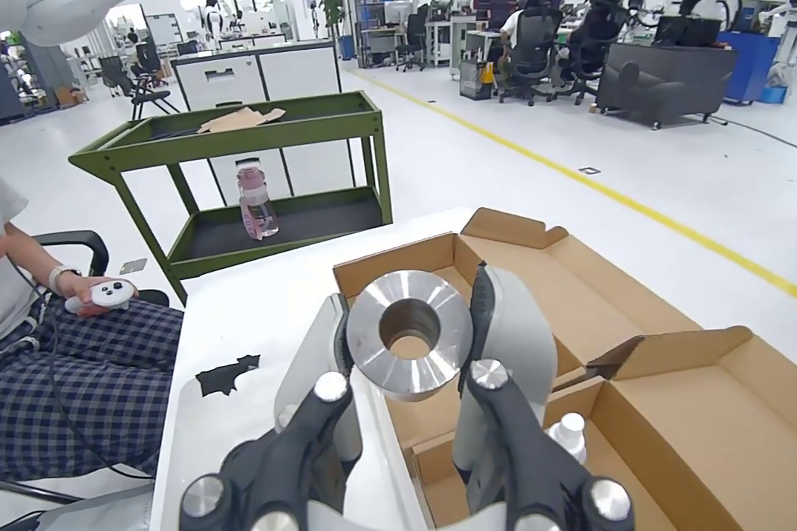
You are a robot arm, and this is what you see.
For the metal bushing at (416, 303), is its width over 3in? no
